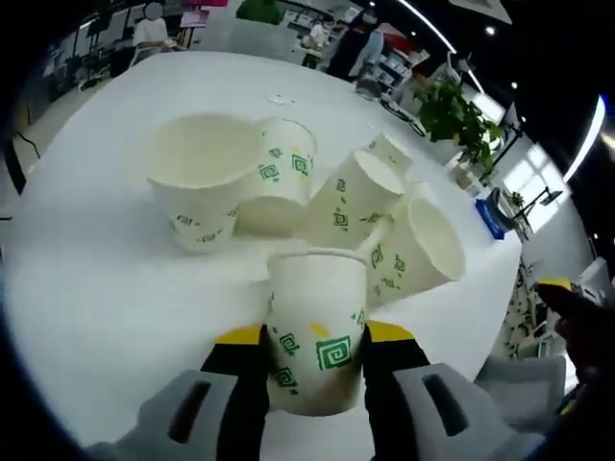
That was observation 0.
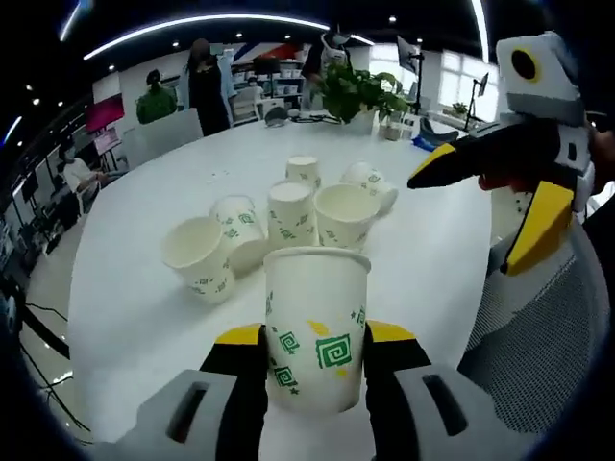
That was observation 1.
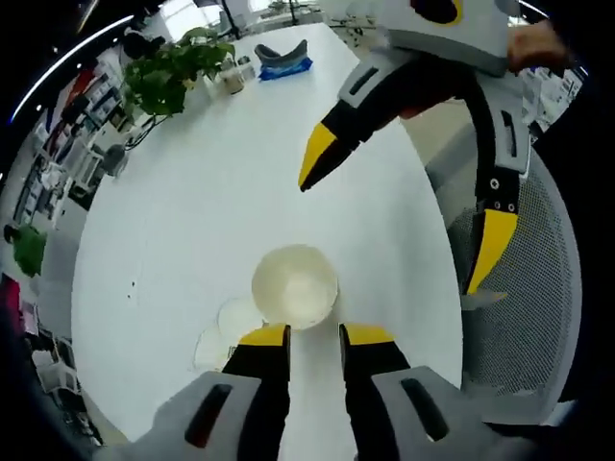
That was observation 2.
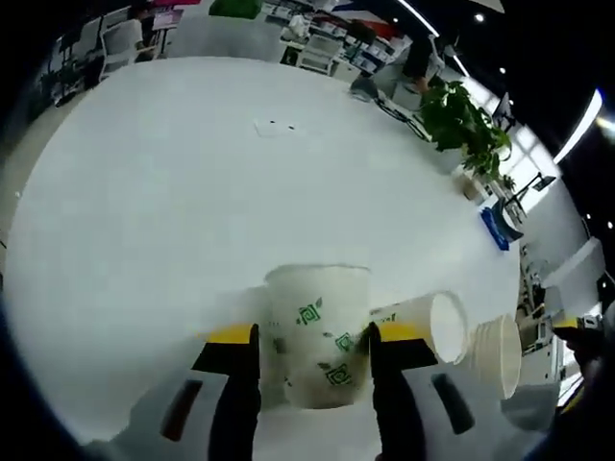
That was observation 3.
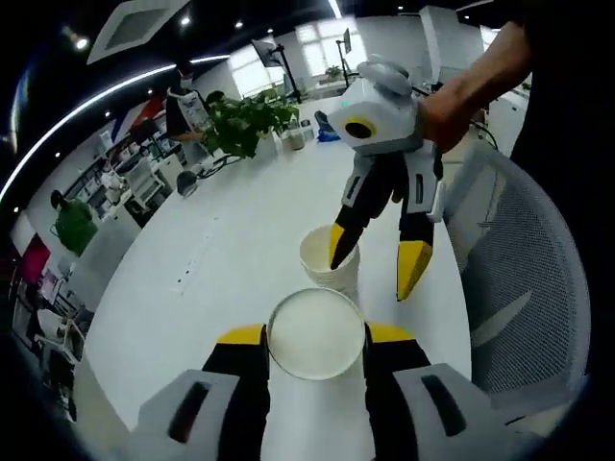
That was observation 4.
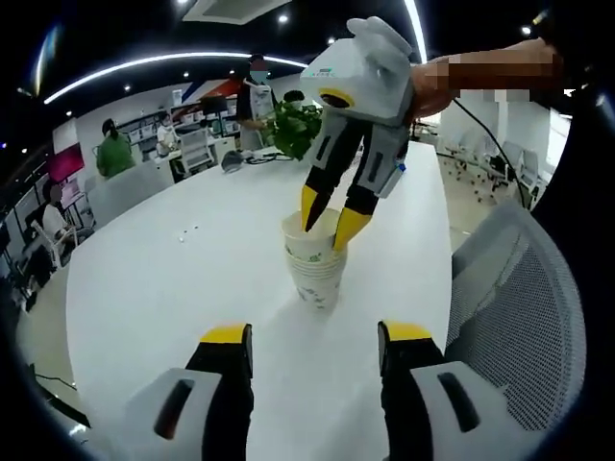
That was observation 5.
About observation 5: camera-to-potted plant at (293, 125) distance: 70.4 centimeters
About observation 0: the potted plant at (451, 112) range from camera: 45.4 centimeters
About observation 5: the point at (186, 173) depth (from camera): 236.9 centimeters
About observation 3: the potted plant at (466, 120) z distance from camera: 39.8 centimeters
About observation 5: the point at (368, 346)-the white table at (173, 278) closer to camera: the point at (368, 346)
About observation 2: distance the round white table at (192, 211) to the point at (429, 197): 42.9 centimeters
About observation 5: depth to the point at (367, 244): 40.9 centimeters
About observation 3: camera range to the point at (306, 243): 21.2 centimeters
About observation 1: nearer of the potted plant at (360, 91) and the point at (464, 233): the point at (464, 233)
